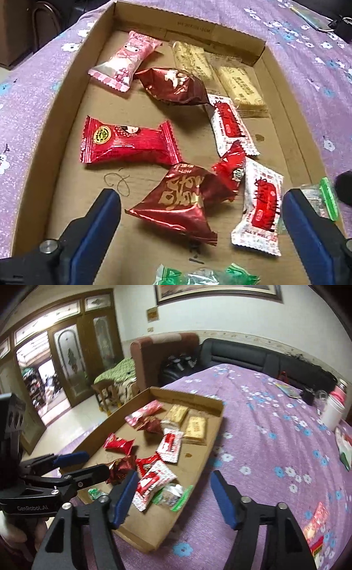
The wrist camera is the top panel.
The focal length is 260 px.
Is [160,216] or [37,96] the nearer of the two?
[160,216]

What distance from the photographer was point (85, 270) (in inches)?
3.02

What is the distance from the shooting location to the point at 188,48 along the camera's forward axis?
294 millimetres

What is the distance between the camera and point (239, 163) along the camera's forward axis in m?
0.194

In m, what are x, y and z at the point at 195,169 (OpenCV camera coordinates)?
(0.012, 0.017, 0.170)

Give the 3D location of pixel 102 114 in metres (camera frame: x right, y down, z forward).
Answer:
(-0.060, -0.022, 0.210)

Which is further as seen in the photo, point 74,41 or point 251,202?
point 74,41

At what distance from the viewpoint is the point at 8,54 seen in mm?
1177

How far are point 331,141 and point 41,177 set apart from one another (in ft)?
0.999

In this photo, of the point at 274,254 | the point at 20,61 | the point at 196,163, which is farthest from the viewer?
the point at 20,61

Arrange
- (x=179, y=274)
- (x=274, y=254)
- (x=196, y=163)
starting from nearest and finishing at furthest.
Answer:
1. (x=179, y=274)
2. (x=274, y=254)
3. (x=196, y=163)

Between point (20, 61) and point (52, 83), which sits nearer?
point (52, 83)

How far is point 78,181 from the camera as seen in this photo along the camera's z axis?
0.170 meters

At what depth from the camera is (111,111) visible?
21.5 centimetres

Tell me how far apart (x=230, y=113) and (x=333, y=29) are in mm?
592

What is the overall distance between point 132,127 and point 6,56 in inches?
55.64

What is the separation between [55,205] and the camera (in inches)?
6.09

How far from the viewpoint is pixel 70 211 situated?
0.509 feet

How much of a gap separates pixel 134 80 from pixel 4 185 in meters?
0.152

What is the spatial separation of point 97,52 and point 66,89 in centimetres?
8.6

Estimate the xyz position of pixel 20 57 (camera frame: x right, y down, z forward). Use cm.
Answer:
(-93.5, -47.4, 130.2)

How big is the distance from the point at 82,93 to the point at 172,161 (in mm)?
98

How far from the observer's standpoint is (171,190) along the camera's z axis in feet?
0.523
